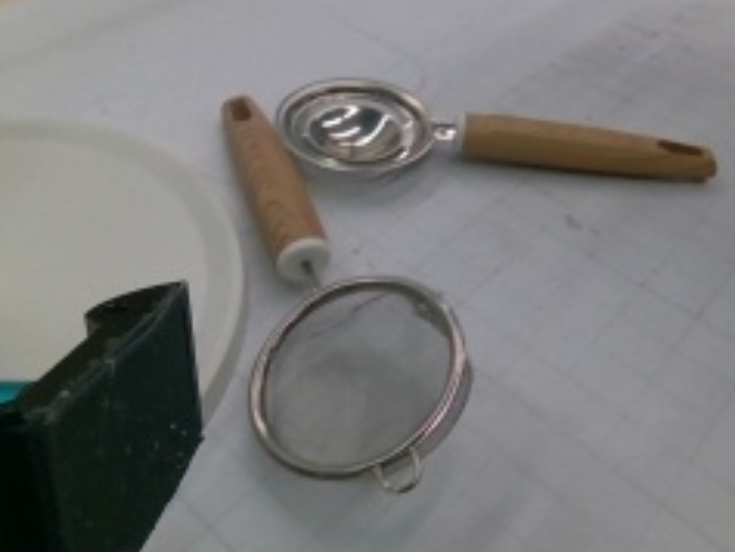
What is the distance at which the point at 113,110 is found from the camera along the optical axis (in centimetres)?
33.1

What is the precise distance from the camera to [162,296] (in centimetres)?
9.2

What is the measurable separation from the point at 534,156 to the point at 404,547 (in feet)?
0.608

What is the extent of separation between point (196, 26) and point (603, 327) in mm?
287

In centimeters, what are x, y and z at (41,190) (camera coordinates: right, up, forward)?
(-12.9, 3.4, 27.3)

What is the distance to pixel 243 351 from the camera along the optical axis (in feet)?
0.772

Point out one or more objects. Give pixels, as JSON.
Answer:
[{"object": "small mesh strainer", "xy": [361, 376]}]

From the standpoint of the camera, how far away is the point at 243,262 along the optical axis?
0.827 feet

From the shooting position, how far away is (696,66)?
38.6 centimetres

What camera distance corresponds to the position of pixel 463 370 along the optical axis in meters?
0.195

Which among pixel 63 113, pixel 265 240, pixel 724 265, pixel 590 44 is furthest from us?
pixel 590 44

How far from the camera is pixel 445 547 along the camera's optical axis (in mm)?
191

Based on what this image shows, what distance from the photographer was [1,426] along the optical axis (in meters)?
0.064

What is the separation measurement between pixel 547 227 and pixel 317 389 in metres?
0.125

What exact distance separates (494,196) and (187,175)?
13.2 centimetres

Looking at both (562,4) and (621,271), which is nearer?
(621,271)

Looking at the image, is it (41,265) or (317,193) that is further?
(317,193)

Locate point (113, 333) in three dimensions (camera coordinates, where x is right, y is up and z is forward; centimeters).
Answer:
(-3.0, -0.7, 8.2)
